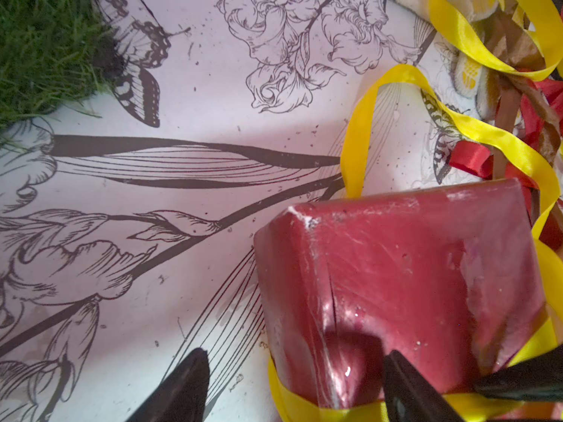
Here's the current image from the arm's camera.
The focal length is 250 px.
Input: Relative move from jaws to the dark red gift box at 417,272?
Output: Right by 48 millimeters; up by 25 millimeters; forward by 19 millimeters
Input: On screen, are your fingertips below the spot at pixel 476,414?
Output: No
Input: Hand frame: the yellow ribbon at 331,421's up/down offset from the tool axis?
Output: Down by 6 millimeters
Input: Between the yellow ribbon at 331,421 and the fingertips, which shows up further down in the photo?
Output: The yellow ribbon at 331,421
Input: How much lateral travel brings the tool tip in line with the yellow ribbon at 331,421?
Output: Right by 11 millimeters
